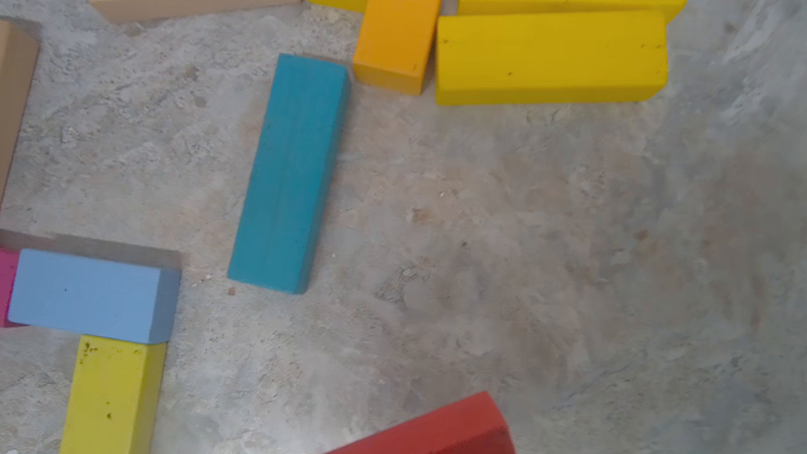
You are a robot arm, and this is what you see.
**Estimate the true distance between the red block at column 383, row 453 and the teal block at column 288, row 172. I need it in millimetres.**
109 millimetres

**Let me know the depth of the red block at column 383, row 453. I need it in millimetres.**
88 millimetres

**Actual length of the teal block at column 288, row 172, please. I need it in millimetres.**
90 millimetres

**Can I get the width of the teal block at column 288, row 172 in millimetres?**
31 millimetres

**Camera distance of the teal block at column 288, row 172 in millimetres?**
158 millimetres

